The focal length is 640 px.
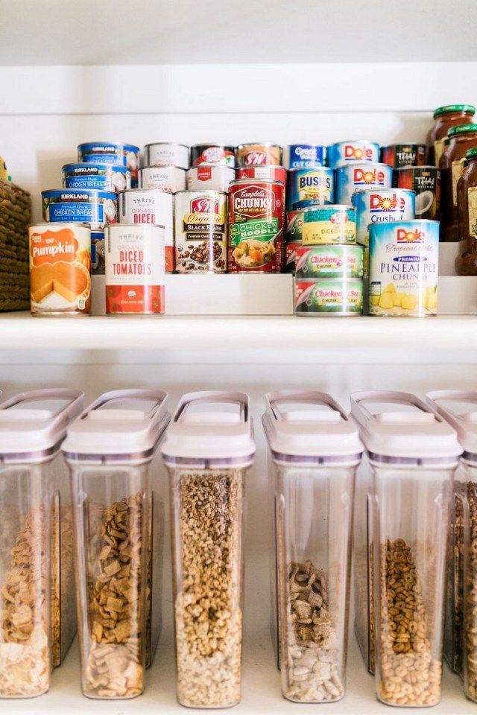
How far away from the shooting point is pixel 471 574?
0.80 metres

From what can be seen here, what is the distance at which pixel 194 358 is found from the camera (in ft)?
3.84

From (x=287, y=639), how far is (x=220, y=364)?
1.67 ft

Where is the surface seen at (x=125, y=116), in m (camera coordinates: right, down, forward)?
(-0.20, -0.43, 1.14)

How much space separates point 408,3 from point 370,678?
3.03 feet

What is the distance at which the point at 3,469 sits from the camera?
2.63 feet

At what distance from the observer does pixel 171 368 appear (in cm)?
117

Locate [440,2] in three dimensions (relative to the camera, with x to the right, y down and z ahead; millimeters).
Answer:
(286, -502, 910)

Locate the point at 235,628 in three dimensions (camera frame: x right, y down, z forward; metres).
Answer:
(0.00, 0.33, 0.77)

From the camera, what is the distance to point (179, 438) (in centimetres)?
75

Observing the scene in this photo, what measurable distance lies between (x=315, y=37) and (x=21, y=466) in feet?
2.58

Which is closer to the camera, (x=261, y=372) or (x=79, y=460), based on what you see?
(x=79, y=460)

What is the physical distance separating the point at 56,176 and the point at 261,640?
2.77 ft

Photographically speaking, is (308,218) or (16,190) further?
(16,190)

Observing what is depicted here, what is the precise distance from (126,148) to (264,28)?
28 centimetres

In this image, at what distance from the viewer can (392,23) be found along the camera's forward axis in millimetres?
974

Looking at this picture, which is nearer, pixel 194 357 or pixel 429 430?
pixel 429 430

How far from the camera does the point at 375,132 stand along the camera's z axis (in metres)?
1.13

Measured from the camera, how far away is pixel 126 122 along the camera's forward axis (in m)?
1.14

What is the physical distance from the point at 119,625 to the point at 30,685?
0.42ft

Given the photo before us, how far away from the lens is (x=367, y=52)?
1078mm
